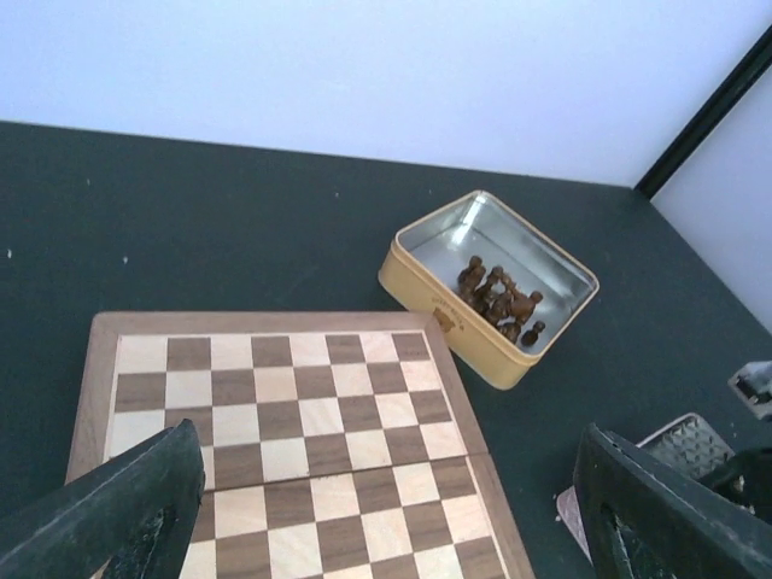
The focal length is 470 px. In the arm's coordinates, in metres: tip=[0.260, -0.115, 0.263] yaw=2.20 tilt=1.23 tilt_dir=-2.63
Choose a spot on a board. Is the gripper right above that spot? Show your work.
Board: at (350, 467)
Spot straight below the gripper: below the image
Gap right in the image ≈ 0.045 m
Gap up in the image ≈ 0.099 m
Image right, in the arm's axes = (cos(yaw), sin(yaw)) = (cos(2.20), sin(2.20)) = (-0.589, 0.808)
Image up, in the arm's axes = (-sin(yaw), cos(yaw)) = (-0.808, -0.589)
Move = gap right × image right + gap up × image up = 0.045 × (-0.589, 0.808) + 0.099 × (-0.808, -0.589) = (-0.106, -0.022) m
Goal = tip + move = (0.260, -0.115) + (-0.106, -0.022) = (0.154, -0.137) m
Distance to move = √((-0.106)² + (-0.022)²) = 0.108 m
Lined up (within 0.02 m)? 0.108 ≥ 0.02, so no
